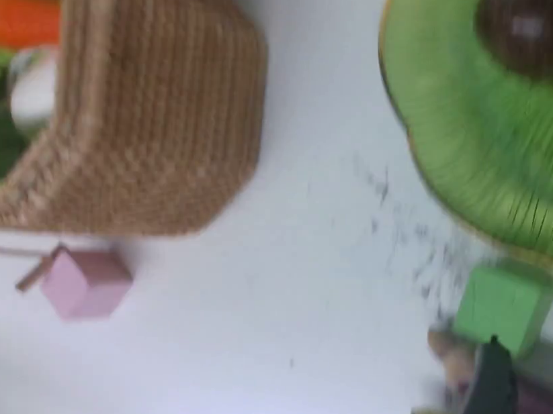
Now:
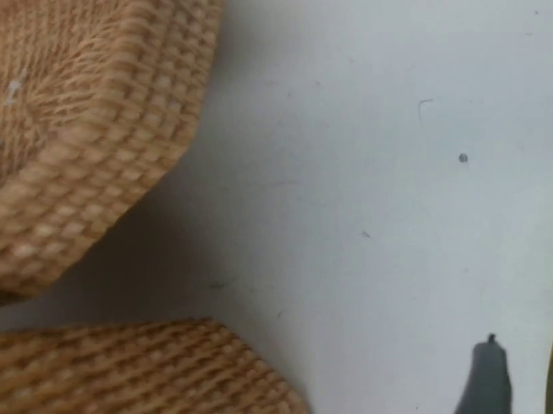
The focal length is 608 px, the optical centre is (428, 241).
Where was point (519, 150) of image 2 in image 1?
out of view
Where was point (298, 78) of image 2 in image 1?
out of view
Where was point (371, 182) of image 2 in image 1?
out of view
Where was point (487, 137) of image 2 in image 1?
out of view
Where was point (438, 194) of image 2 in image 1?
out of view
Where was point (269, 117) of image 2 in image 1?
out of view
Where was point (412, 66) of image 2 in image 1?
out of view
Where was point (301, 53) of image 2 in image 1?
out of view
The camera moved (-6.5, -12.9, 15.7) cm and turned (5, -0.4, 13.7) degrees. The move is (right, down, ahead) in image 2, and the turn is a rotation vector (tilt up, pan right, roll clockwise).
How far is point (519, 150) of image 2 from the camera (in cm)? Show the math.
Match in image 1: out of view, so can't triangulate
Depth ~ 21.0 cm
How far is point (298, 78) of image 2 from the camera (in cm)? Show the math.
Match in image 1: out of view, so can't triangulate
Depth ~ 24.8 cm
